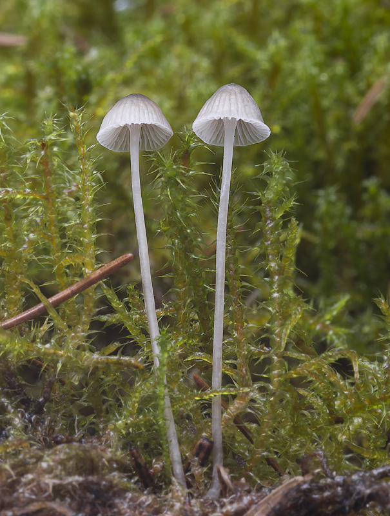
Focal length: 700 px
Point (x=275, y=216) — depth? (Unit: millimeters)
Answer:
The distance from the camera to point (x=275, y=216) is 99mm.
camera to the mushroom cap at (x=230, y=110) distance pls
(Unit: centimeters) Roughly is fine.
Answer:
Seen from the camera, the mushroom cap at (x=230, y=110) lies at a depth of 9cm.
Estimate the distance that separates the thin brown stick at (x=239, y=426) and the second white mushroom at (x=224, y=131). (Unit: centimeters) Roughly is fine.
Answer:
distance from the thin brown stick at (x=239, y=426) to the second white mushroom at (x=224, y=131) is roughly 4cm
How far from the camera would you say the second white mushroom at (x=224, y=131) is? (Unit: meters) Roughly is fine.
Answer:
The z-distance from the camera to the second white mushroom at (x=224, y=131) is 0.10m.
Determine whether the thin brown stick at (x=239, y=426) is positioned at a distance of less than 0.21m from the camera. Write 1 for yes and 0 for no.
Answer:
1
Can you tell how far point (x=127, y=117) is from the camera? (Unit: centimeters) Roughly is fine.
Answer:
Point (x=127, y=117) sits 9cm from the camera.
